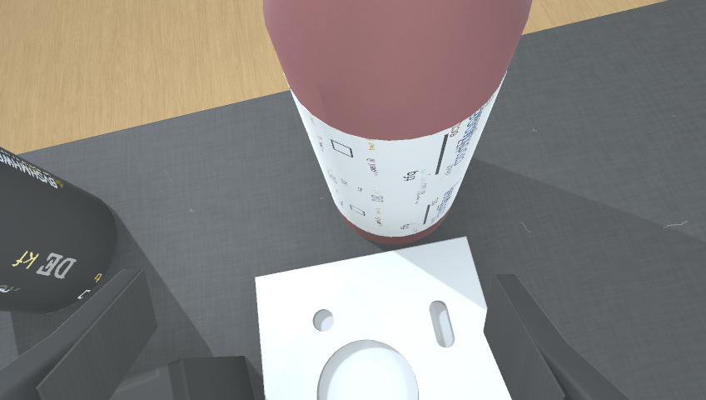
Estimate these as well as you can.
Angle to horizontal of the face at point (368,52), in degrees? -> approximately 62 degrees
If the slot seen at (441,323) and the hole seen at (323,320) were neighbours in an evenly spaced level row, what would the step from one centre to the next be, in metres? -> approximately 0.05 m
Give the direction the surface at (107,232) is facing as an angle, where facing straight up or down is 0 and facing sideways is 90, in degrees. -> approximately 90 degrees
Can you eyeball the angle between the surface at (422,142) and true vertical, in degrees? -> approximately 0 degrees
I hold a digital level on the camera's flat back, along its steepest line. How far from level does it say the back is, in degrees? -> approximately 22 degrees
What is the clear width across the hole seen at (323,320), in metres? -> approximately 0.01 m
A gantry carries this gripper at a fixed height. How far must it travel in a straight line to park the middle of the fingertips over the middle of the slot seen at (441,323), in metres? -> approximately 0.04 m
